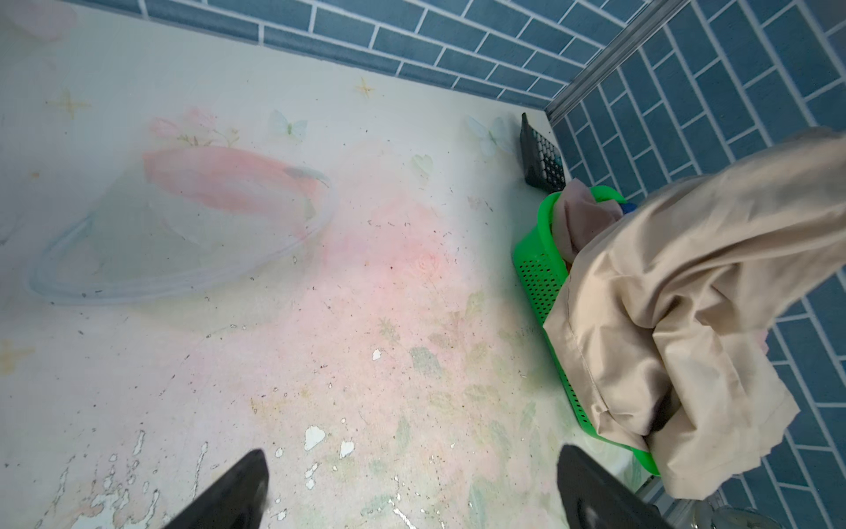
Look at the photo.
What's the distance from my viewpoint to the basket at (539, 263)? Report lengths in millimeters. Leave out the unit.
437
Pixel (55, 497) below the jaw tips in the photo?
yes
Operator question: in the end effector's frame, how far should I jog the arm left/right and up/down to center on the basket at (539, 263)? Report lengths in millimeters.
right 192 / down 79
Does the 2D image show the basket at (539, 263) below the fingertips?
no
